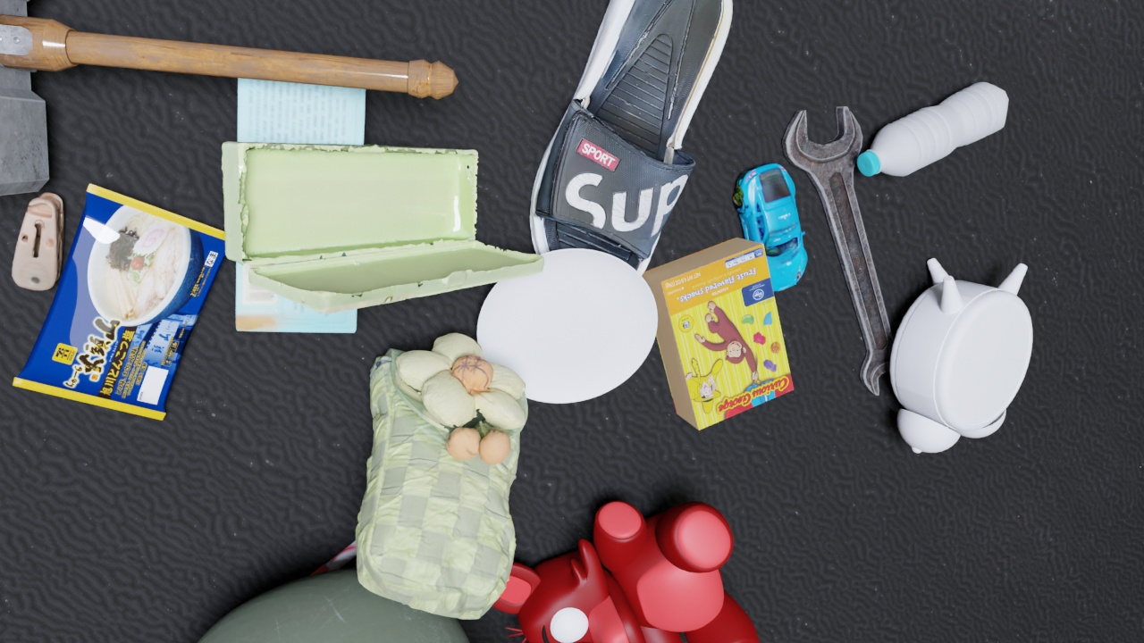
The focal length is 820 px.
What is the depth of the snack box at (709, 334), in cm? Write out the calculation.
Opposite edges: (700, 250), (736, 414)
Actual size ≈ 13.4 cm
Size in the image = √((736 - 700)² + (414 - 250)²) = 168 px
Depth = focal length × actual size / size in the image = 820 × 13.4 / 168 = 65.4 cm
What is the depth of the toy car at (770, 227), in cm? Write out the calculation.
Opposite edges: (756, 167), (792, 286)
Actual size ≈ 10.0 cm
Size in the image = √((792 - 756)² + (286 - 167)²) = 124 px
Depth = focal length × actual size / size in the image = 820 × 10.0 / 124 = 66.1 cm
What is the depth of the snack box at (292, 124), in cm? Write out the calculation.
Opposite edges: (300, 83), (299, 333)
Actual size ≈ 16.1 cm
Size in the image = √((300 - 299)² + (333 - 83)²) = 250 px
Depth = focal length × actual size / size in the image = 820 × 16.1 / 250 = 52.8 cm
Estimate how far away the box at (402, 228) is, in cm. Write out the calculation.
Opposite edges: (226, 252), (542, 258)
Actual size ≈ 19.0 cm
Size in the image = √((542 - 226)² + (258 - 252)²) = 316 px
Depth = focal length × actual size / size in the image = 820 × 19.0 / 316 = 49.3 cm
